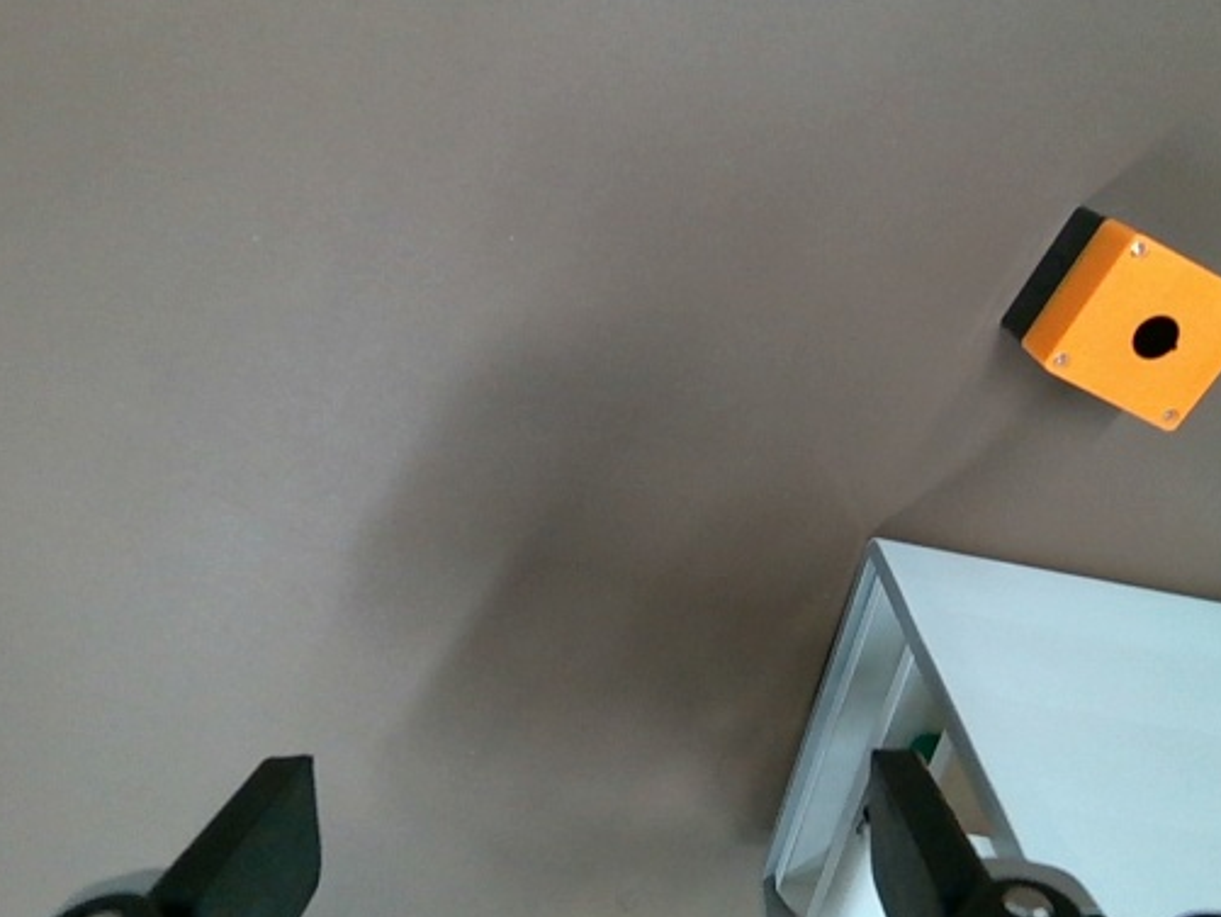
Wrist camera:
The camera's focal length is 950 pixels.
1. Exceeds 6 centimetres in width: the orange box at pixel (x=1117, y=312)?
Yes.
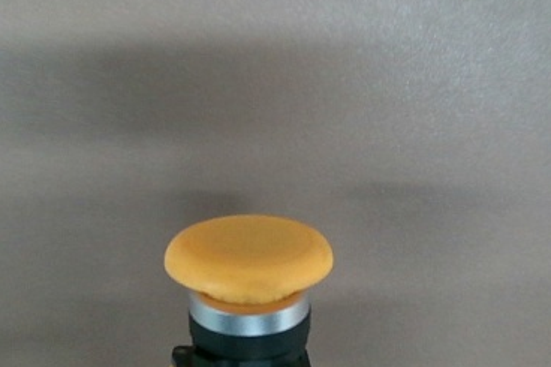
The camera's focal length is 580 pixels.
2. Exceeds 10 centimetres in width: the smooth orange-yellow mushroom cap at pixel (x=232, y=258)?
No.
